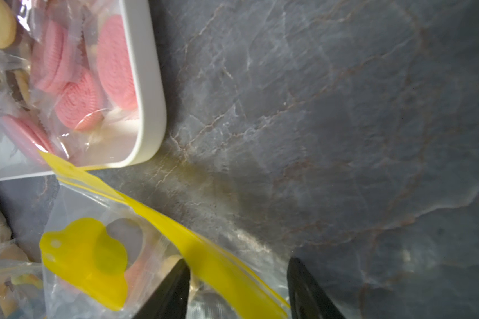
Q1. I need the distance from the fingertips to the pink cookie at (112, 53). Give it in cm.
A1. About 13.5 cm.

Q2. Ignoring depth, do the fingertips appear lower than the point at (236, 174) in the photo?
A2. Yes.

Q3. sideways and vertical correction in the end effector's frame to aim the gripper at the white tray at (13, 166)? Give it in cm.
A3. 32.3 cm left, 3.7 cm down.

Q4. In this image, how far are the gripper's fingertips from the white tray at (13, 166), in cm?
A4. About 36.9 cm.

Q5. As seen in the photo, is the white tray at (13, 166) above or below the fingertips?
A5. Above.

